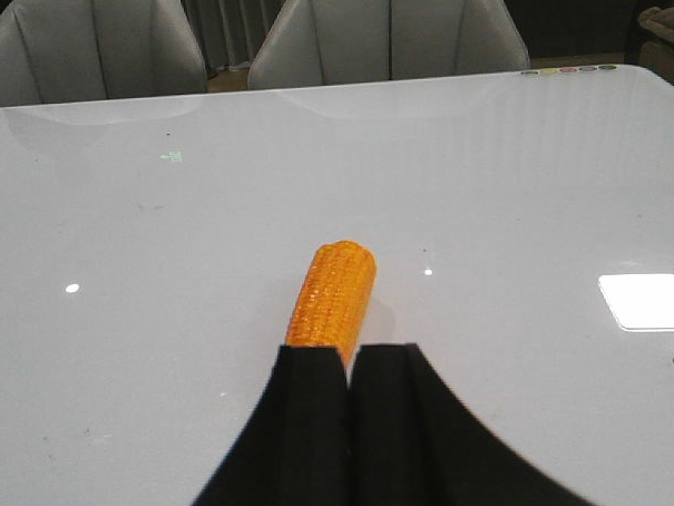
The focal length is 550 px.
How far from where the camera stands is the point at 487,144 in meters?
0.61

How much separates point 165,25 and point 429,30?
510mm

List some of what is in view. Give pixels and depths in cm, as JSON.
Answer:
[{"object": "corn", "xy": [335, 290], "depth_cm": 34.0}]

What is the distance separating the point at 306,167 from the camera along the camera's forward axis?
604 millimetres

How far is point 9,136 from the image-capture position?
77.8 centimetres

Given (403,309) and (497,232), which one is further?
(497,232)

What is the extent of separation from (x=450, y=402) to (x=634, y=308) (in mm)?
324

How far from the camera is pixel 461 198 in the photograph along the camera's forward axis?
0.51 metres

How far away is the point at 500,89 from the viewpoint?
2.515 ft

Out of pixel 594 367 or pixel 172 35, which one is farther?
pixel 172 35

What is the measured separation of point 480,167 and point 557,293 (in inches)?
8.41

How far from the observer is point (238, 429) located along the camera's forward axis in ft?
1.03

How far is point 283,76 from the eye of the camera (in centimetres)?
95.2

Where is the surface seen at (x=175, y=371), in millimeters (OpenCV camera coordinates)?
(-103, 76, 355)

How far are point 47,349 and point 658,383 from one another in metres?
0.39

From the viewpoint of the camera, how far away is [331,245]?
383mm

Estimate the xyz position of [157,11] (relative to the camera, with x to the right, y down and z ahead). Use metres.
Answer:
(-0.351, -0.472, 1.072)

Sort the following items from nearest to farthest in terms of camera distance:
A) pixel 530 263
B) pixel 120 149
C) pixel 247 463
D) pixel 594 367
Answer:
pixel 247 463 → pixel 594 367 → pixel 530 263 → pixel 120 149
